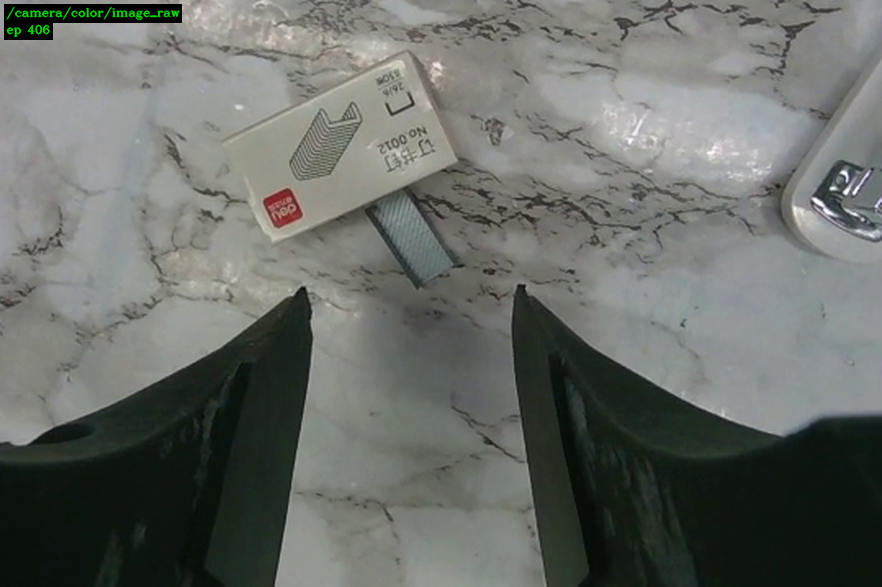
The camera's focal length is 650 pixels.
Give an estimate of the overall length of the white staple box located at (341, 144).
About 2.1 inches.
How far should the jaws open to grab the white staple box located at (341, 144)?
About 1.2 inches.
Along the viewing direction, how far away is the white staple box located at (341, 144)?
About 6.4 inches.
